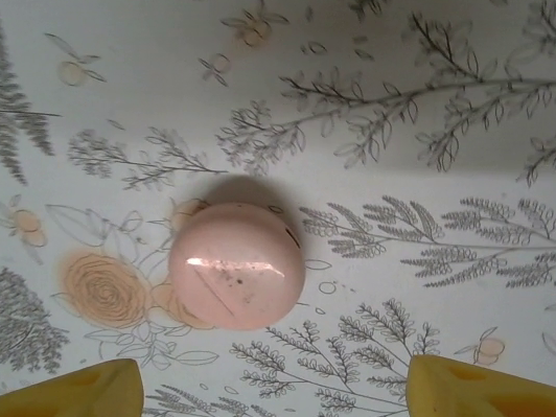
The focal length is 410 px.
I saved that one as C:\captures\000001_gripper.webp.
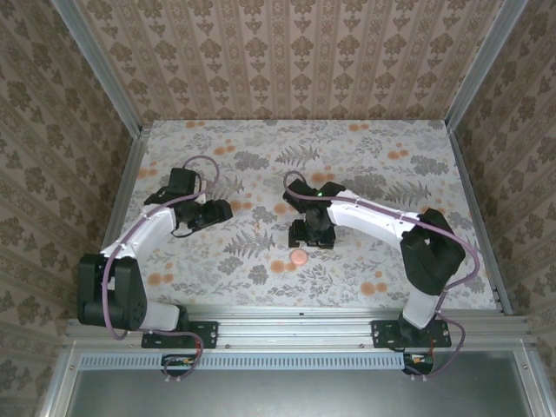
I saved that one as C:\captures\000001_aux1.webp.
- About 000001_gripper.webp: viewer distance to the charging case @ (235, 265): 14cm
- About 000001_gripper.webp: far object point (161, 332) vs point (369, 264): point (161, 332)
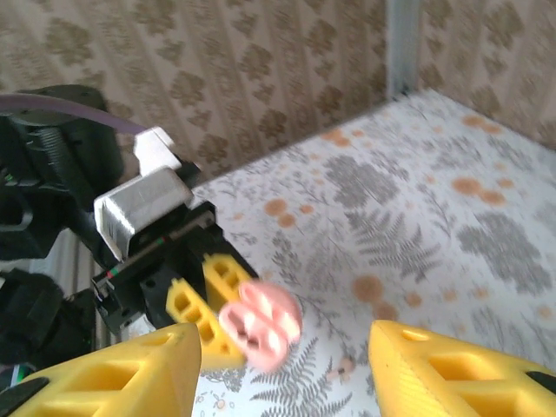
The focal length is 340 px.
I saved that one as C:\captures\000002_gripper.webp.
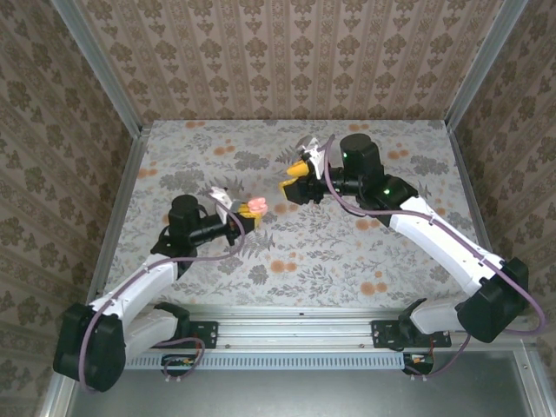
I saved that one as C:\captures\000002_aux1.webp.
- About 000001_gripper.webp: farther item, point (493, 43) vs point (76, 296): point (76, 296)
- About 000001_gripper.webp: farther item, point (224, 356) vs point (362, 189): point (224, 356)
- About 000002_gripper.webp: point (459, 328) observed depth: 38cm
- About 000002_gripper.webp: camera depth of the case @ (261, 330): 20cm
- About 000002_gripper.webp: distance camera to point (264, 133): 76cm
